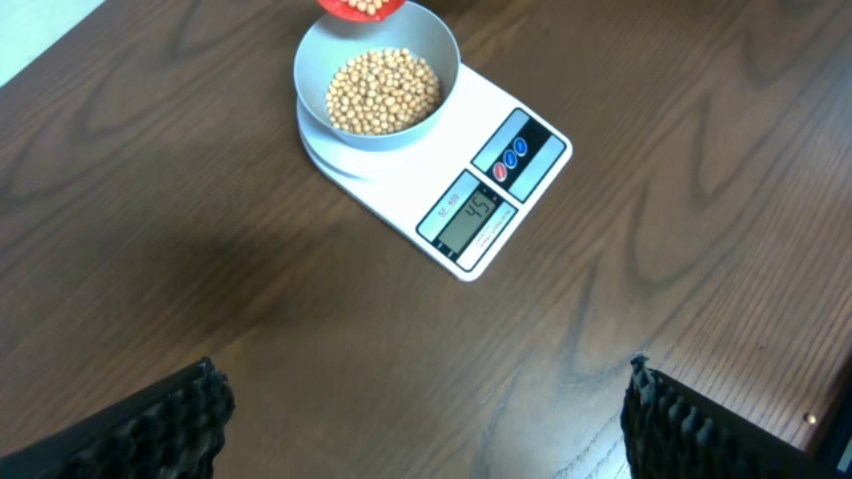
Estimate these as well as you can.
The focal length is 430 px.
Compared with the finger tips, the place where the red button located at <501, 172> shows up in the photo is higher.
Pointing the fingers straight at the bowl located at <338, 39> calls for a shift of 0.070m to the left and 0.065m up.
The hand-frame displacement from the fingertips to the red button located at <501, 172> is 0.059m to the right, 0.034m down and 0.271m forward.
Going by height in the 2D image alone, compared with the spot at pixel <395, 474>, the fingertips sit higher.
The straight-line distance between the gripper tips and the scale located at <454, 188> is 0.264m.
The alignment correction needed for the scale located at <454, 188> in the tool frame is 0.021m to the right and 0.044m down.
